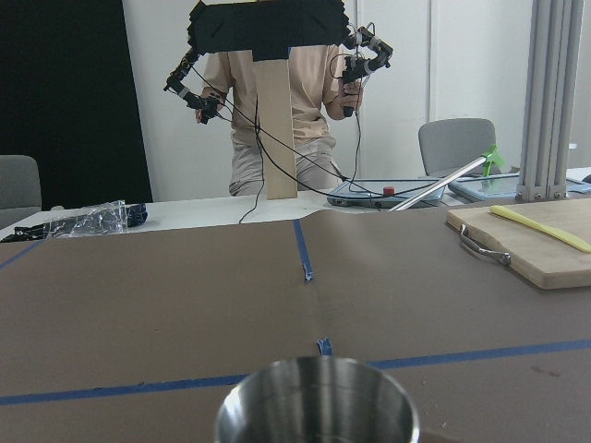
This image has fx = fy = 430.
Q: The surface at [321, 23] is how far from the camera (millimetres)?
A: 1170 millimetres.
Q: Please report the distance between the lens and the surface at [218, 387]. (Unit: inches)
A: 11.7 inches.
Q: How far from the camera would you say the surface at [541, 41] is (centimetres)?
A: 61.7 centimetres.
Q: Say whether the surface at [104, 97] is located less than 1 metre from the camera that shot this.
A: Nope.
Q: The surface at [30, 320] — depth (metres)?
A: 0.415 metres.
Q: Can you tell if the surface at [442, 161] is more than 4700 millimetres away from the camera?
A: Nope.
